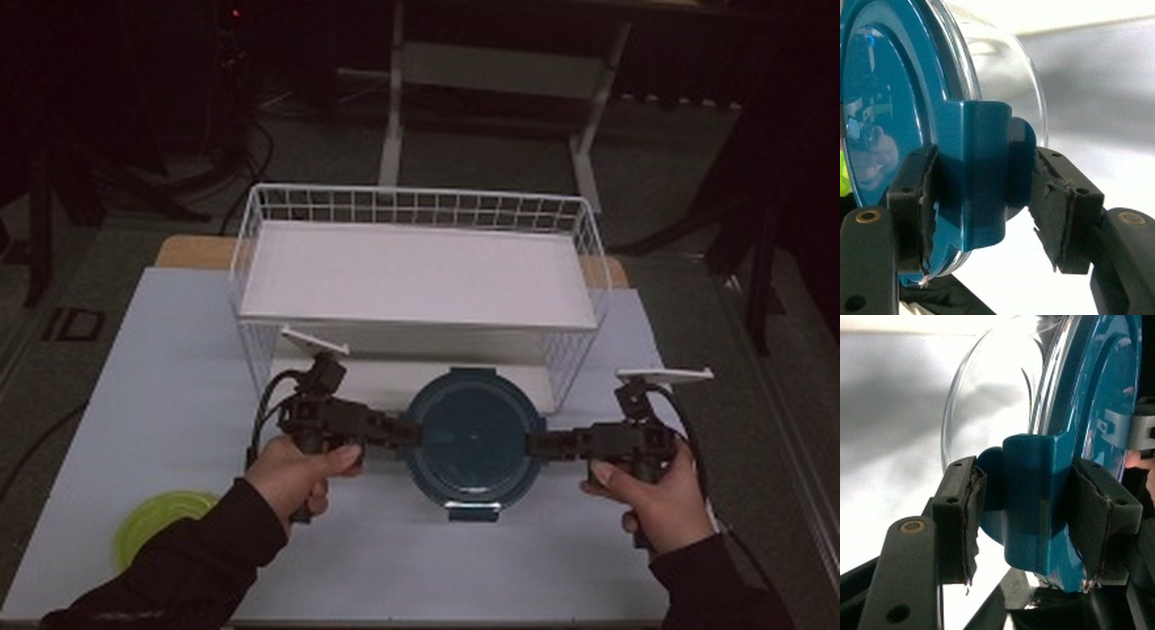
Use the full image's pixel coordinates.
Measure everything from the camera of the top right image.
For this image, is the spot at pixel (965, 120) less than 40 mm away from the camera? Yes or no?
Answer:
No
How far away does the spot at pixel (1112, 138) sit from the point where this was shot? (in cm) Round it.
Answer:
22
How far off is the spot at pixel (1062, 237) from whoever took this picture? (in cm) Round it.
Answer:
8
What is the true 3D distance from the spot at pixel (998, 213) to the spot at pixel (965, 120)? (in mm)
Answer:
31
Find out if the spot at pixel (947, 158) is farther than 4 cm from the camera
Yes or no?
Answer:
Yes
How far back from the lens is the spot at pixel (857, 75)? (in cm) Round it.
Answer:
16
